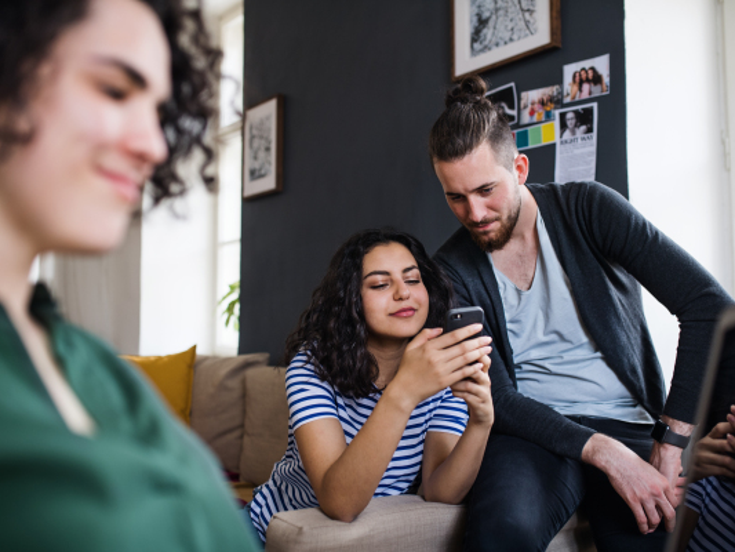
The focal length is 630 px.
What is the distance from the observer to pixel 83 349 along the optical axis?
490 millimetres

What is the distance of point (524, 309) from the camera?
1.68 m

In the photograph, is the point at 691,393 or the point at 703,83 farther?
the point at 703,83

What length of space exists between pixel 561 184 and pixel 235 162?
9.63ft

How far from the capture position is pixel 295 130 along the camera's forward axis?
3283 mm

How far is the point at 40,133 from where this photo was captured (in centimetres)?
39

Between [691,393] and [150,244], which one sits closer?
[691,393]

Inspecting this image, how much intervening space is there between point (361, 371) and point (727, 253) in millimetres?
1228

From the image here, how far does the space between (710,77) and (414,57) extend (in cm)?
111

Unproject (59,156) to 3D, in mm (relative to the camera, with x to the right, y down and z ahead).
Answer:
(-190, -74, 393)

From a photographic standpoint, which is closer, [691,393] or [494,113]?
[691,393]

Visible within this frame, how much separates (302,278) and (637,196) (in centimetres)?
174

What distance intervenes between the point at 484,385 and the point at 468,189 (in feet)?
1.81

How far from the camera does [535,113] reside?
2.05m

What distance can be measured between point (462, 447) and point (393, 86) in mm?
1749

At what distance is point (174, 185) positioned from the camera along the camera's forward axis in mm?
667

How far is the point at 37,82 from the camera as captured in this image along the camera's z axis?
390mm

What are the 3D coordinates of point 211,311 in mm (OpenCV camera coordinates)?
(-1173, 265, 4775)

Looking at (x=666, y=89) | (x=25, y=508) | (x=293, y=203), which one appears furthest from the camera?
(x=293, y=203)

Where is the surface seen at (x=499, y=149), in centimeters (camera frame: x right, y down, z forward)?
(35, -34, 167)

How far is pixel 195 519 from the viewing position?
387 millimetres

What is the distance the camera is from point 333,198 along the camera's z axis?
9.84 ft

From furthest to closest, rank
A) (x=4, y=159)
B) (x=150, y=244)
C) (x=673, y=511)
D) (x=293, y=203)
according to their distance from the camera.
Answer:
1. (x=150, y=244)
2. (x=293, y=203)
3. (x=673, y=511)
4. (x=4, y=159)
